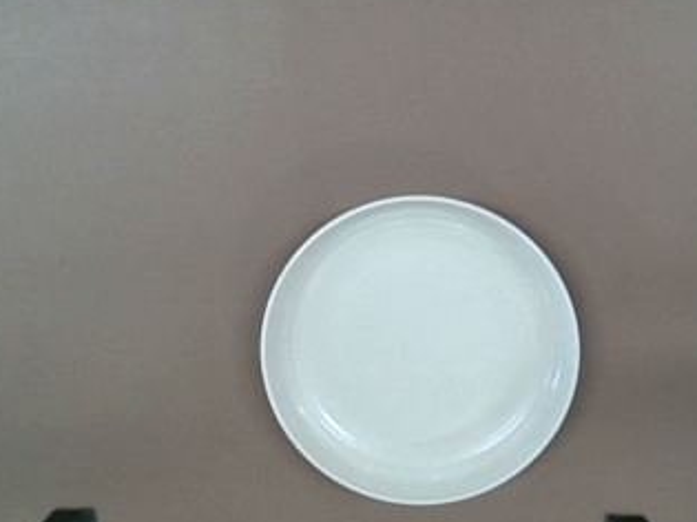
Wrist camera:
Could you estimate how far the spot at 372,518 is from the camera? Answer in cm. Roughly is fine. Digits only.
58
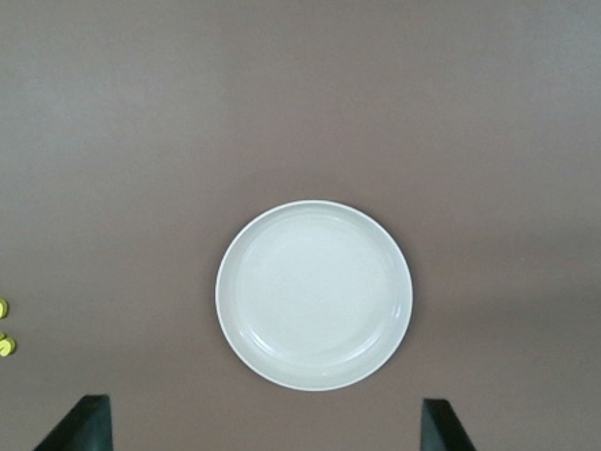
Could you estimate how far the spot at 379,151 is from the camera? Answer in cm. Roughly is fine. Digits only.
53
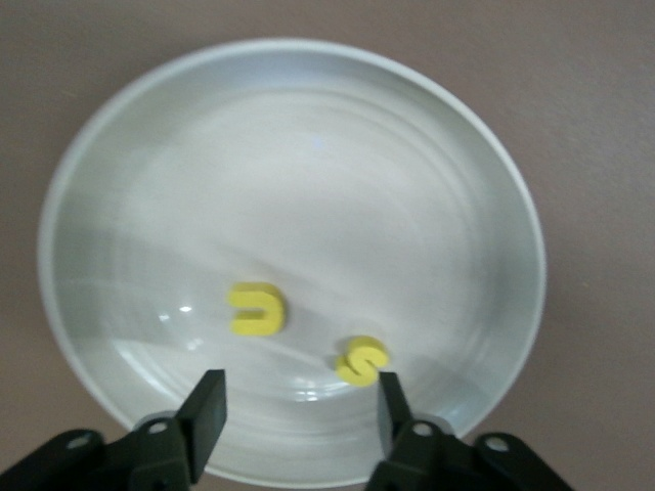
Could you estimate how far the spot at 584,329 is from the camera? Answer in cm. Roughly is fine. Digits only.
19
